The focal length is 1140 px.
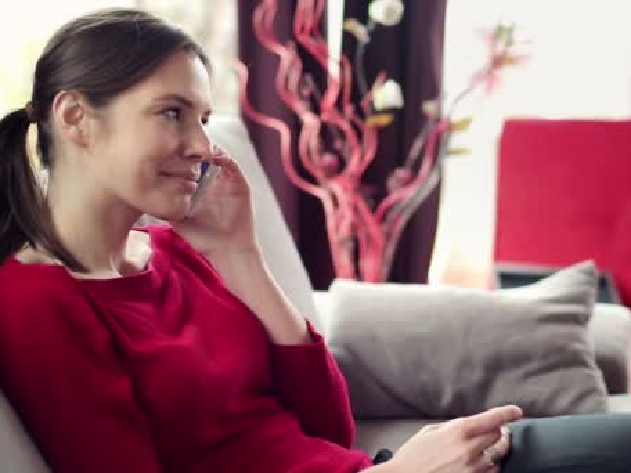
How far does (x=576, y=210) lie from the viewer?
286 cm

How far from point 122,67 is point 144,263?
28cm

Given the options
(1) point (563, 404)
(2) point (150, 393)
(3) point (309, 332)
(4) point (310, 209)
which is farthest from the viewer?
(4) point (310, 209)

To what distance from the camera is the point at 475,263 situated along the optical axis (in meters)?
3.82

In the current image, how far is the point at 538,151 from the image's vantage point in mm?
2883

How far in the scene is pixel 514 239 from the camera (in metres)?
2.90

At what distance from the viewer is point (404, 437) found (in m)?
1.88

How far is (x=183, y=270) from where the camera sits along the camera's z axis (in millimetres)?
1505

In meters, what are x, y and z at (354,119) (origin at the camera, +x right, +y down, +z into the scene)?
(0.11, -0.33, 3.23)

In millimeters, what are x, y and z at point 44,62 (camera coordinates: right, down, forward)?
(-318, -204, 1341)

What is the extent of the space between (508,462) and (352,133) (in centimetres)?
177

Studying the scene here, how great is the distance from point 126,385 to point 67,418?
8 centimetres

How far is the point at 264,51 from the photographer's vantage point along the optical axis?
3263 millimetres

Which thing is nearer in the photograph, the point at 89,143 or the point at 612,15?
the point at 89,143

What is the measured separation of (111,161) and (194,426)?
322mm

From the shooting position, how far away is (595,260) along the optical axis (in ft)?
9.33

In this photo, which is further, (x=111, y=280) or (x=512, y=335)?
(x=512, y=335)

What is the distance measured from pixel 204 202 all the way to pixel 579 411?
0.78 meters

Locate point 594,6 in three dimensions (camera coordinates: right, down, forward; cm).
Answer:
(90, -74, 366)

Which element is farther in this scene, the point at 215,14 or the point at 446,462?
the point at 215,14

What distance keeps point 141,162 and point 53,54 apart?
17cm

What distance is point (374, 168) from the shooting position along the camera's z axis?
3.35 m

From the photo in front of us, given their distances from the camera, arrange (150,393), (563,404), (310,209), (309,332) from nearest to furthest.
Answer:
(150,393) < (309,332) < (563,404) < (310,209)
